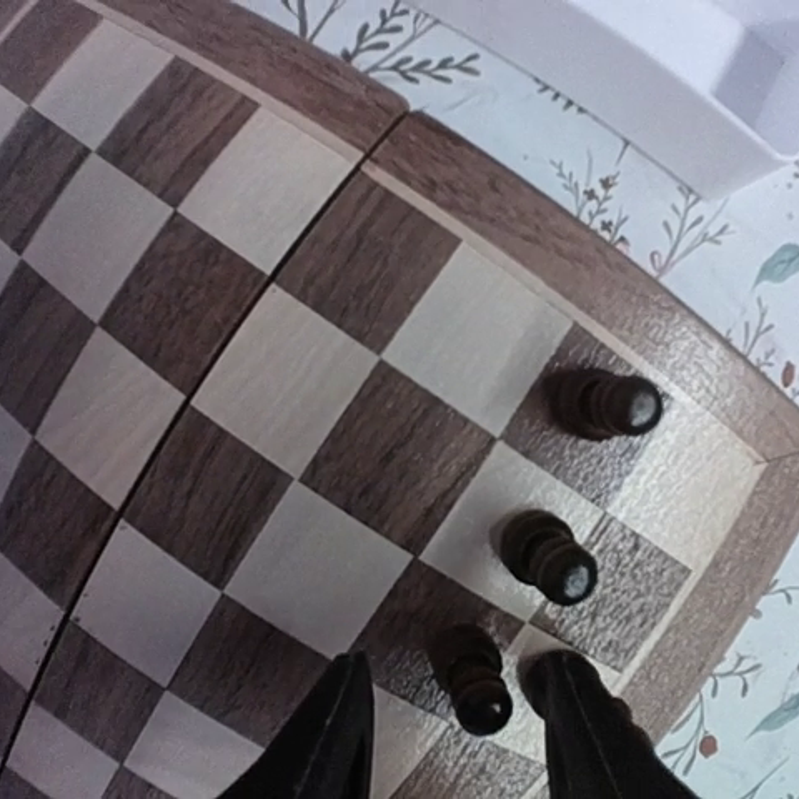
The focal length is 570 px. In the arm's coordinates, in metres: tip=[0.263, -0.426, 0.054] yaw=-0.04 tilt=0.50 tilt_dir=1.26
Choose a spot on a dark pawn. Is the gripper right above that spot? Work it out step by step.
Dark pawn: at (465, 656)
Spot straight below the gripper: (454, 663)
Gap right in the image ≈ 0.003 m
Gap up in the image ≈ -0.002 m
Image right, in the arm's axes = (cos(yaw), sin(yaw)) = (cos(-0.04), sin(-0.04)) = (0.999, -0.040)
Image up, in the arm's axes = (-sin(yaw), cos(yaw)) = (0.040, 0.999)
Move = gap right × image right + gap up × image up = 0.003 × (0.999, -0.040) + (-0.002) × (0.040, 0.999) = (0.003, -0.002) m
New position = tip + move = (0.263, -0.426) + (0.003, -0.002) = (0.266, -0.428) m
Distance to move = √(0.003² + (-0.002)²) = 0.004 m
Lined up (within 0.02 m)? 0.004 < 0.02, so yes
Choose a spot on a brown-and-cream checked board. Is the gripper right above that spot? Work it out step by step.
Brown-and-cream checked board: at (253, 320)
Spot straight below the gripper: (454, 663)
Gap right in the image ≈ -0.040 m
Gap up in the image ≈ 0.067 m
Image right, in the arm's axes = (cos(yaw), sin(yaw)) = (cos(-0.04), sin(-0.04)) = (0.999, -0.040)
Image up, in the arm's axes = (-sin(yaw), cos(yaw)) = (0.040, 0.999)
Move = gap right × image right + gap up × image up = -0.040 × (0.999, -0.040) + 0.067 × (0.040, 0.999) = (-0.037, 0.069) m
New position = tip + move = (0.263, -0.426) + (-0.037, 0.069) = (0.226, -0.357) m
Distance to move = √((-0.037)² + 0.069²) = 0.078 m
Lined up (within 0.02 m)? 0.078 ≥ 0.02, so no
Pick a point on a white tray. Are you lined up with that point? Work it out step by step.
White tray: at (756, 54)
Spot straight below the gripper: (454, 663)
Gap right in the image ≈ 0.113 m
Gap up in the image ≈ 0.173 m
Image right, in the arm's axes = (cos(yaw), sin(yaw)) = (cos(-0.04), sin(-0.04)) = (0.999, -0.040)
Image up, in the arm's axes = (-sin(yaw), cos(yaw)) = (0.040, 0.999)
Move = gap right × image right + gap up × image up = 0.113 × (0.999, -0.040) + 0.173 × (0.040, 0.999) = (0.120, 0.168) m
New position = tip + move = (0.263, -0.426) + (0.120, 0.168) = (0.383, -0.258) m
Distance to move = √(0.120² + 0.168²) = 0.206 m
Lined up (within 0.02 m)? 0.206 ≥ 0.02, so no
